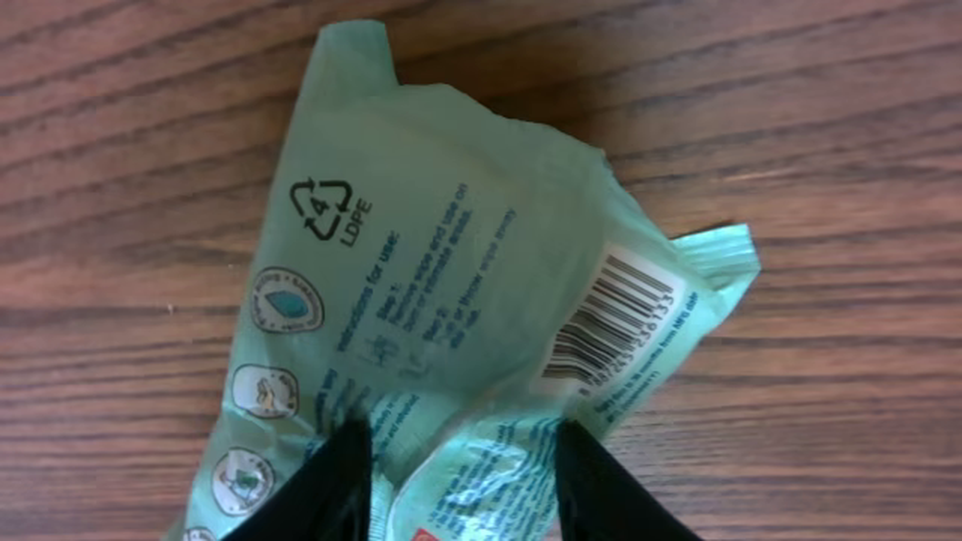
Give the two-axis move, ignoring depth, that centers the gripper on the green packet. No need to be exact. Spell it out.
right: zero centimetres; up: three centimetres
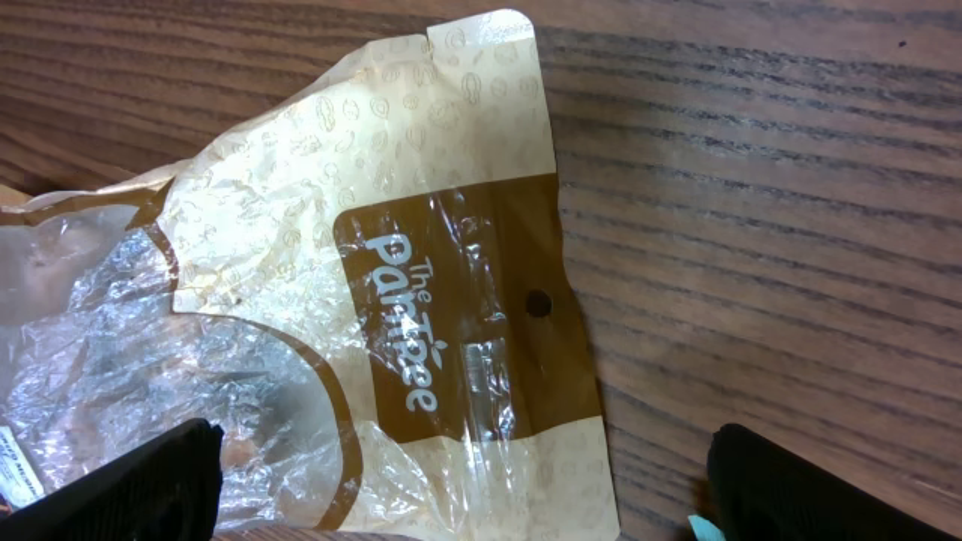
Give the two-axis move, ignoring depth, that centers the gripper on the brown snack bag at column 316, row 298. No need to be exact. Spell it out.
left: five centimetres; up: one centimetre
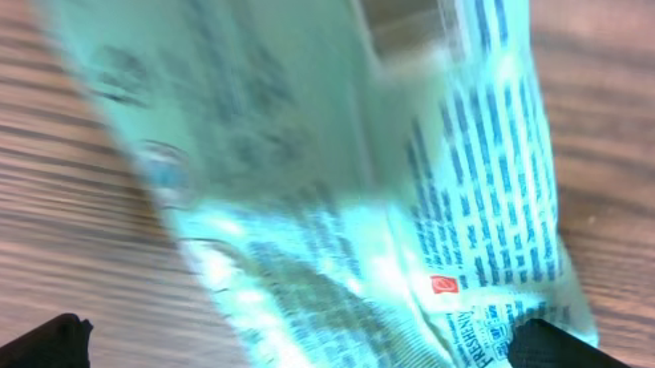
Give the two-axis move, ignoring depth, that centers the gripper on the green packet. No need to be exact. Spell it out.
right: zero centimetres; up: five centimetres
